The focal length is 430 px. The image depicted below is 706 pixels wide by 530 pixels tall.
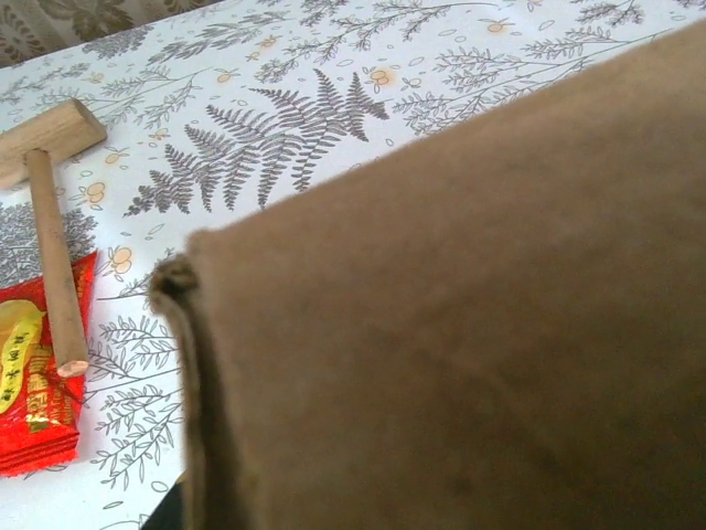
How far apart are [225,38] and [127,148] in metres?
0.114

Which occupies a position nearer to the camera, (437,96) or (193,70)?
(437,96)

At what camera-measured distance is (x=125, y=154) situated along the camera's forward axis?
266 millimetres

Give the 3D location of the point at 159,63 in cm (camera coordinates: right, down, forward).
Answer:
(-14.4, -14.8, 31.1)

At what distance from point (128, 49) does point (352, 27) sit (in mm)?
178

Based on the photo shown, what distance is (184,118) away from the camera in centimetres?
27.3

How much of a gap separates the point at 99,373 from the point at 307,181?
134 millimetres

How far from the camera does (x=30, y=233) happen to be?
246mm

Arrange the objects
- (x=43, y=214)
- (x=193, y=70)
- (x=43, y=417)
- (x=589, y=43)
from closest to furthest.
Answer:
(x=43, y=417) < (x=43, y=214) < (x=589, y=43) < (x=193, y=70)

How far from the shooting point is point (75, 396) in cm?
18.1

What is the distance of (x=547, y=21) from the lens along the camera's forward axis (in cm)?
25.9

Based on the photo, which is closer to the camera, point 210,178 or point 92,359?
point 92,359

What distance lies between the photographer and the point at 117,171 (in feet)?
0.850

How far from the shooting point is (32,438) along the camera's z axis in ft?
0.545

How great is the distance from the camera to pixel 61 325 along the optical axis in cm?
18.5

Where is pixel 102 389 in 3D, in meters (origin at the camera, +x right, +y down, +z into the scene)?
(-0.112, 0.054, 0.188)

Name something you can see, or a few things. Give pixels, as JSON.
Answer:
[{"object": "box", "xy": [474, 332]}]

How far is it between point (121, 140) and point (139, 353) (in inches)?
6.03
